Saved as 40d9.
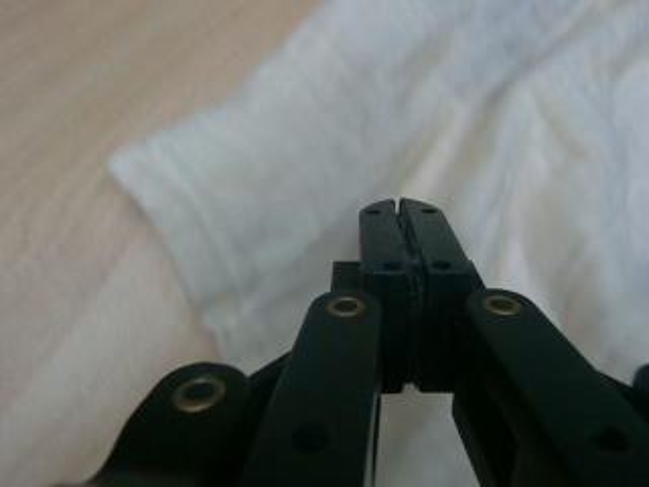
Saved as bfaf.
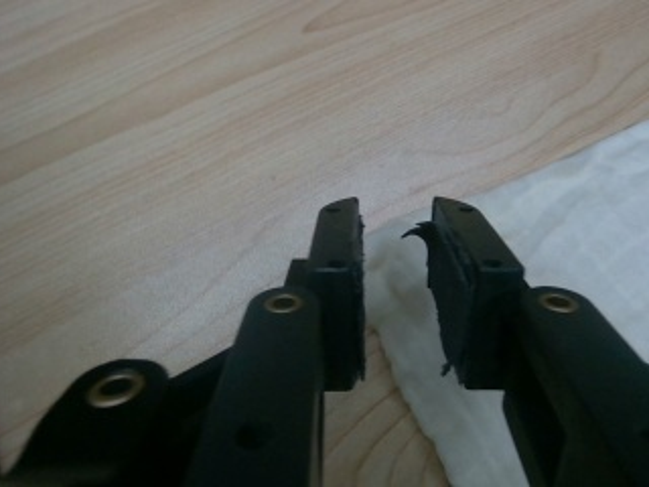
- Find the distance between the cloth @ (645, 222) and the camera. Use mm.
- About 121 mm.
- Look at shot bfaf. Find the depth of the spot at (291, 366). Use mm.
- Somewhere near 62 mm.
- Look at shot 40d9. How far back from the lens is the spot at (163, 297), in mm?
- 119 mm or so.
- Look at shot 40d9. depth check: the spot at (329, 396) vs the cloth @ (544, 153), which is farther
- The cloth @ (544, 153), I'd say.
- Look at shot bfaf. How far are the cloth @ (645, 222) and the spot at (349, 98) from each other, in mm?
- 100 mm
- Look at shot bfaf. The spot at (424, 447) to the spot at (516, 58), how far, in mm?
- It comes to 129 mm.
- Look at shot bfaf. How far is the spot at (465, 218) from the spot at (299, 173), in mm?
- It's about 63 mm.
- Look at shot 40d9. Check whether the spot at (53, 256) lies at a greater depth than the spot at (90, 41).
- no
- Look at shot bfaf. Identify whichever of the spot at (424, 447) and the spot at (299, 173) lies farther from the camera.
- That's the spot at (299, 173).
